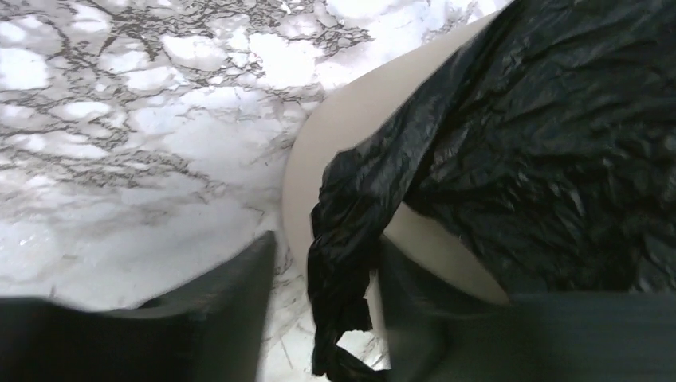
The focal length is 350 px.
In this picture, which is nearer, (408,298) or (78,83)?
(408,298)

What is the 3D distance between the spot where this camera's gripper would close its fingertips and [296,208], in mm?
90

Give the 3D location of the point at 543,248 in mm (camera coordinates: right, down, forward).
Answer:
(55, 15, 93)

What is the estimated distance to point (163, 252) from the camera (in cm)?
21.5

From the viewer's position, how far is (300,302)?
0.902ft

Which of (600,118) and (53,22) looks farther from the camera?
(53,22)

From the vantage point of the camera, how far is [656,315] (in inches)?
1.30

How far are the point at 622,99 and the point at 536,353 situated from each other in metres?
0.09

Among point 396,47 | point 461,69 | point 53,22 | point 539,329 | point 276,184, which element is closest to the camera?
point 539,329

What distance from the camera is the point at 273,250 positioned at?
0.450 feet

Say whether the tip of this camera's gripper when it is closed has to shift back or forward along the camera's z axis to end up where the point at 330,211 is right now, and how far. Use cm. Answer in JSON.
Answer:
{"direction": "back", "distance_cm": 2.2}

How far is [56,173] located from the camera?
0.600 feet

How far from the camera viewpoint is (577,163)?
0.09m

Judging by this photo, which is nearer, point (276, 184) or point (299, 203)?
point (299, 203)

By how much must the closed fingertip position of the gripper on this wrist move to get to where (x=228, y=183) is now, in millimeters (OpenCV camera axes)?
(-72, -27, 91)

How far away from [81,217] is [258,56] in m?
0.15

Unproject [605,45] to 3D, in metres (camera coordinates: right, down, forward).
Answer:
(0.070, -0.040, 0.091)

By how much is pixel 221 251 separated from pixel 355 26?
22.5cm

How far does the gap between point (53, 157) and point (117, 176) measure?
1.20 inches

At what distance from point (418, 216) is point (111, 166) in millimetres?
180

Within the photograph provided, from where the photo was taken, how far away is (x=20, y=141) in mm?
175

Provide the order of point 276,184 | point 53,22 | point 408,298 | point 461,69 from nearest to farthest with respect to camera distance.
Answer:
1. point 408,298
2. point 461,69
3. point 53,22
4. point 276,184

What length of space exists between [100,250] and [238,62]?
0.15m

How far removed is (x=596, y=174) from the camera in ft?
0.29

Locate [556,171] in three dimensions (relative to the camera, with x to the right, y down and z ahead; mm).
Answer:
(58, -6, 92)

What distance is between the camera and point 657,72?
0.09 metres

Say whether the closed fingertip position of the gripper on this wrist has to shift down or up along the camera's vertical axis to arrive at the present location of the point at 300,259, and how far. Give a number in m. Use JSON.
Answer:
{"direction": "down", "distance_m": 0.027}
